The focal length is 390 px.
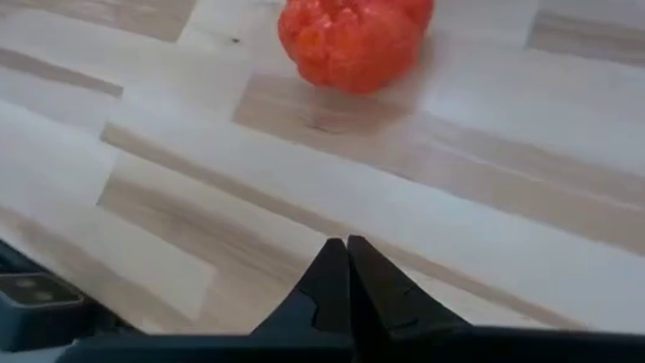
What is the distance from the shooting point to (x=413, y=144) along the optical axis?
0.222 m

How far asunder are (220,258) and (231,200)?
0.118ft

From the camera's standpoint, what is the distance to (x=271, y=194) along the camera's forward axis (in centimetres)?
23.6

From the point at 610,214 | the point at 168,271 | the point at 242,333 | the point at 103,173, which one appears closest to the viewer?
the point at 610,214

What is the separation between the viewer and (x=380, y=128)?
229 mm

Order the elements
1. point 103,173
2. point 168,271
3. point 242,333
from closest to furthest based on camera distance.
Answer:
point 242,333
point 168,271
point 103,173

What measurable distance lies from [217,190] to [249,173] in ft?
0.079

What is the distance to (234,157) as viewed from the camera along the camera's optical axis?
249 mm

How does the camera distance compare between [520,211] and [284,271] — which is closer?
[520,211]

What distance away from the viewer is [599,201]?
0.628 feet

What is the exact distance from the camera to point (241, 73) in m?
0.265

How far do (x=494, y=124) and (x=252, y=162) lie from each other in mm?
140

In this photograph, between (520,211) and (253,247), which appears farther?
(253,247)

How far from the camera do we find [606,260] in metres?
0.184

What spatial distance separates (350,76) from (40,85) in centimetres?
27.4

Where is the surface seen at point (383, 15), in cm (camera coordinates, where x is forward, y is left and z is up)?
(19.6, -3.0, 8.2)

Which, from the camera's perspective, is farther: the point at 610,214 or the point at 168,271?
the point at 168,271

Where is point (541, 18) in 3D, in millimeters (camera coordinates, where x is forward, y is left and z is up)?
(223, -121, 90)

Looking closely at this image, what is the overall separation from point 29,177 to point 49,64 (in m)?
0.100

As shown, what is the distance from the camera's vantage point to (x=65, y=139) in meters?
0.291

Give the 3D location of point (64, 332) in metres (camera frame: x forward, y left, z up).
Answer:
(0.231, 0.159, -0.093)

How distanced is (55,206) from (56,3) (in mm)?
193

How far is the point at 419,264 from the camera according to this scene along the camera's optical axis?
0.204 meters
